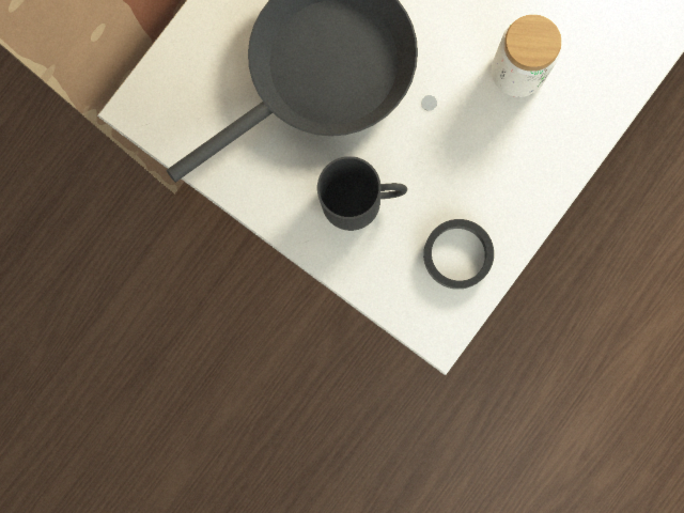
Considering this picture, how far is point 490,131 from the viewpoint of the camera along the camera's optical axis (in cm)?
138.5

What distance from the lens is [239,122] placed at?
52.93 inches

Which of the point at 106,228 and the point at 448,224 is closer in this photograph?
the point at 448,224

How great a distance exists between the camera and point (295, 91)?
1.40 metres

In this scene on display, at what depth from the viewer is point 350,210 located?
137.5cm

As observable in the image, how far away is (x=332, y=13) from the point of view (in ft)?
4.62

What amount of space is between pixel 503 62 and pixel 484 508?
3.604ft

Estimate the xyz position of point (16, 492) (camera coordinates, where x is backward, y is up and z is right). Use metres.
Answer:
(-2.084, -0.513, -0.709)

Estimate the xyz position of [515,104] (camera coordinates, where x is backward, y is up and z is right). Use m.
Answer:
(-1.389, 0.218, 0.248)

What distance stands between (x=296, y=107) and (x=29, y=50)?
381mm

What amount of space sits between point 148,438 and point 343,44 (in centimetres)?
107.0

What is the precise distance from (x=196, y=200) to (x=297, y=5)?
821 mm

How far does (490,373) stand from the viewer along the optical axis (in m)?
2.08

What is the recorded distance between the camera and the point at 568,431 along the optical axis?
206.2 cm

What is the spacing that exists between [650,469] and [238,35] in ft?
4.20

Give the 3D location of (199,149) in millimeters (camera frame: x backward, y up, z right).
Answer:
(-1330, 149, -197)

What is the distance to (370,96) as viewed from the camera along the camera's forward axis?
1.39 m

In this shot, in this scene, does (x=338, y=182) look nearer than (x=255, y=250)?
Yes

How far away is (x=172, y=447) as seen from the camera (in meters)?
2.08

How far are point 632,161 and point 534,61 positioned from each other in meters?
0.94
